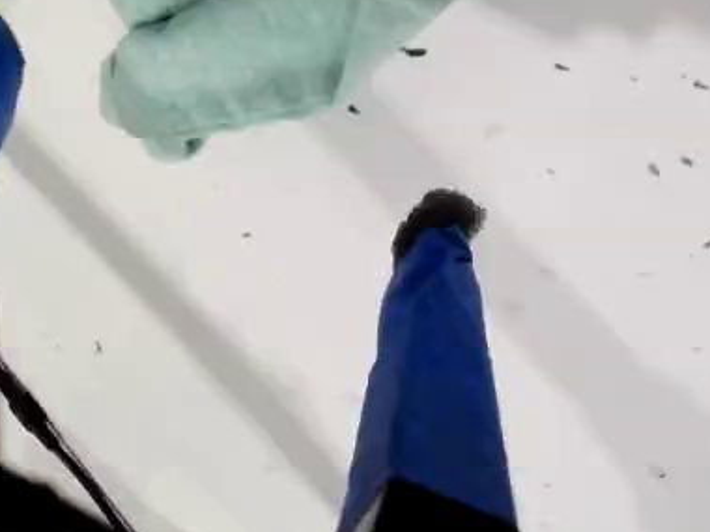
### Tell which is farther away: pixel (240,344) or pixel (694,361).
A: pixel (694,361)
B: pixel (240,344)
B: pixel (240,344)

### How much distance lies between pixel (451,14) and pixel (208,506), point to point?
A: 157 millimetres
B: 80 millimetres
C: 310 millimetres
C: 310 millimetres

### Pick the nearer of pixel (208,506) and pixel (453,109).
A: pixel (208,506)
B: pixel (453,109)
B: pixel (453,109)

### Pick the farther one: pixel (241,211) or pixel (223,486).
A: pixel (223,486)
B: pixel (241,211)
A: pixel (223,486)

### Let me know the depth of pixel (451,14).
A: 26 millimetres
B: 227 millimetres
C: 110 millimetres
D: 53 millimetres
B: 227 millimetres

